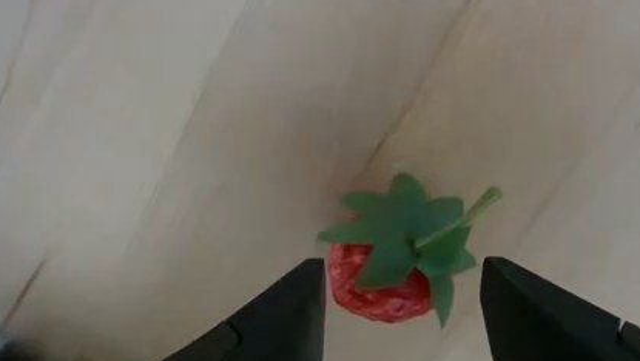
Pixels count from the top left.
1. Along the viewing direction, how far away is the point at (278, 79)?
11.7 centimeters
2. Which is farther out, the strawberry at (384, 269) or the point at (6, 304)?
The point at (6, 304)
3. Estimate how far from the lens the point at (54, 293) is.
13.5 centimeters
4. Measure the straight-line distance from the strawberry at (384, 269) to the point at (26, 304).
9.7 centimeters
